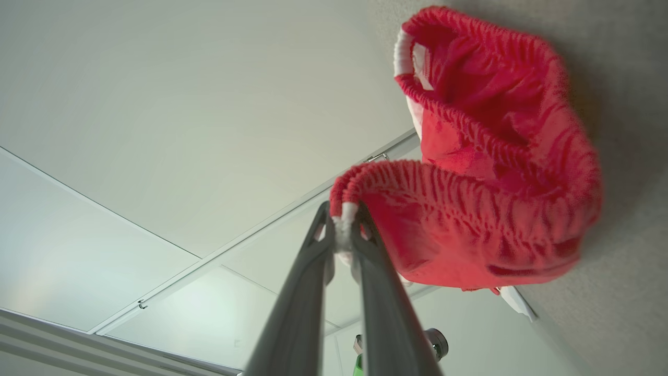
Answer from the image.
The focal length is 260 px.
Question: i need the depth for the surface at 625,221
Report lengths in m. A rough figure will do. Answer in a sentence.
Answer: It's about 0.11 metres away.

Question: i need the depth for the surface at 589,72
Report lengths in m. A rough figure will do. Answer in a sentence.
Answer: It's about 0.08 metres away.

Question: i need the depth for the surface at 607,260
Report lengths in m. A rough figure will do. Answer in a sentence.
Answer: It's about 0.14 metres away.

